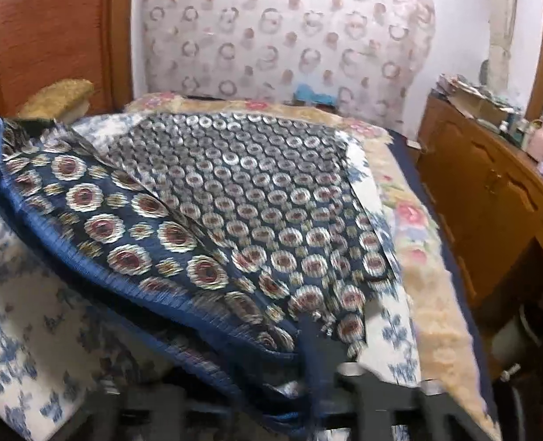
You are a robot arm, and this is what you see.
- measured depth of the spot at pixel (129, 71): 186.0 centimeters
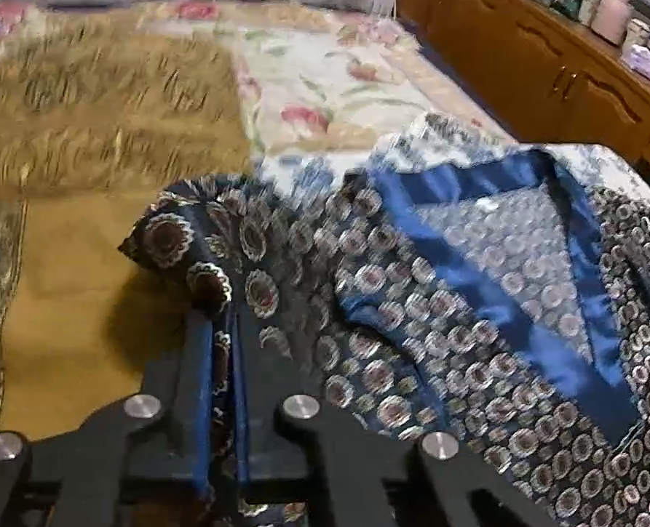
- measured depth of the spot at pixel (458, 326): 24.3 centimeters
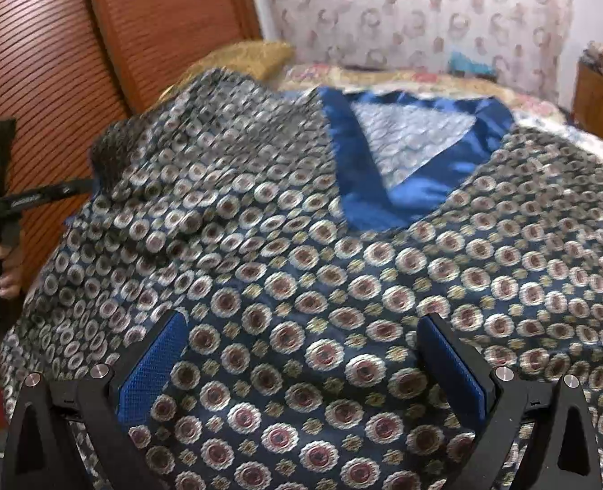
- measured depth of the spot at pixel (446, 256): 14.5 centimeters
